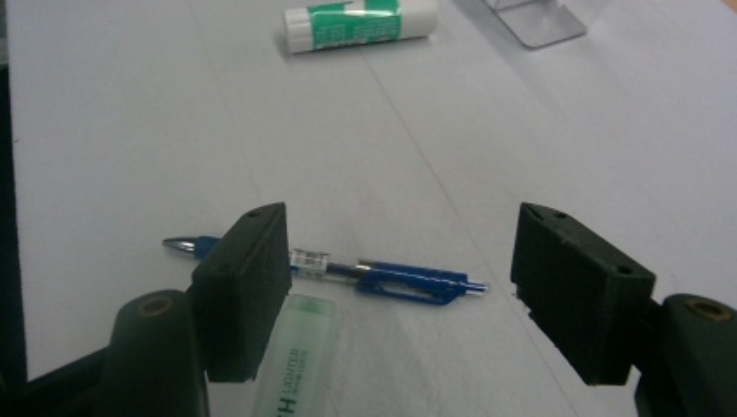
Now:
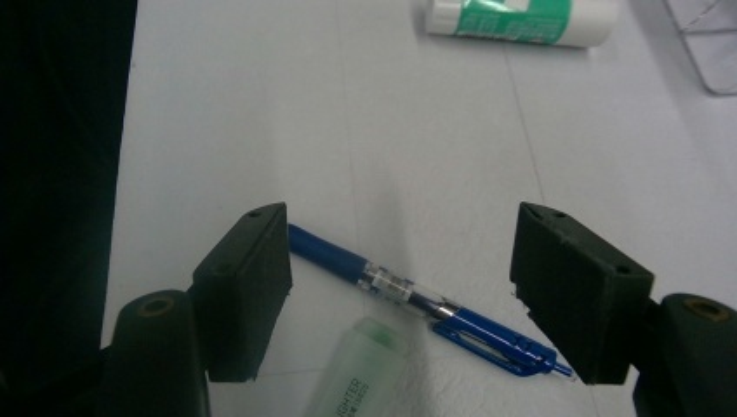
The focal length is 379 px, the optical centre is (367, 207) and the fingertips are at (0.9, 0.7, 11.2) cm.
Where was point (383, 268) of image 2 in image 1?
[298, 249]
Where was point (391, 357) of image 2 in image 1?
[324, 321]
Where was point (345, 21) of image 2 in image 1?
[217, 60]
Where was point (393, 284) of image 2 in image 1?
[309, 258]
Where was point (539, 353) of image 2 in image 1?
[451, 279]
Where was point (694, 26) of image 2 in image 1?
[501, 4]
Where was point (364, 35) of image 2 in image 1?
[237, 68]
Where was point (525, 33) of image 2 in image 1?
[371, 34]
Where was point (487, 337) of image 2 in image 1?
[405, 279]
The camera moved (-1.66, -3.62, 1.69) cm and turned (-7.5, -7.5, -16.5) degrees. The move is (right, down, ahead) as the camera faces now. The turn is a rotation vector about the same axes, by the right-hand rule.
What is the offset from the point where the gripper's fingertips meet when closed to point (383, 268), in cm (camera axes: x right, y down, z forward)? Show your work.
Match in image 1: (298, 249)
Lens distortion: small
Without the rotation = (298, 249) rotated by (7.5, 7.5, 16.5) degrees = (346, 186)
Shift in y = 186 - 268 = -82 px
Pixels from centre = 186 - 207 = -21 px
Depth = (focal length * move down - pixels from centre * move ahead) / shift = (379 * (-3.62) - (-21) * 1.69) / (-82) = (-1371.98 - (-35.49)) / (-82) = -1336.49 / (-82) = 16.3 cm
Right of the camera = (x - centre x) * depth / focal length = (383 - 367) * 16.3 / 379 = 0.7 cm
Down from the camera = (y - centre y) * depth / focal length = (268 - 207) * 16.3 / 379 = 2.6 cm
From the fingertips = (right, down, depth) - fingertips = (0.7, 2.6, 16.3) - (0.9, 0.7, 11.2) = (-0.2, 1.9, 5.1) cm
If I closed now, would that point be between the fingertips? no
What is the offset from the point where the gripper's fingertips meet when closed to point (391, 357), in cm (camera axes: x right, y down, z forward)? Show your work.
Match in image 1: (324, 321)
Lens distortion: small
Without the rotation = (324, 321) rotated by (7.5, 7.5, 16.5) degrees = (351, 259)
Shift in y = 259 - 357 = -98 px
Pixels from centre = 259 - 207 = 52 px
Depth = (focal length * move down - pixels from centre * move ahead) / shift = (379 * (-3.62) - 52 * 1.69) / (-98) = (-1371.98 - 87.88) / (-98) = -1459.86 / (-98) = 14.9 cm
Right of the camera = (x - centre x) * depth / focal length = (391 - 367) * 14.9 / 379 = 0.9 cm
Down from the camera = (y - centre y) * depth / focal length = (357 - 207) * 14.9 / 379 = 5.9 cm
From the fingertips = (right, down, depth) - fingertips = (0.9, 5.9, 14.9) - (0.9, 0.7, 11.2) = (0.0, 5.2, 3.7) cm
If I closed now, would that point be between the fingertips? no
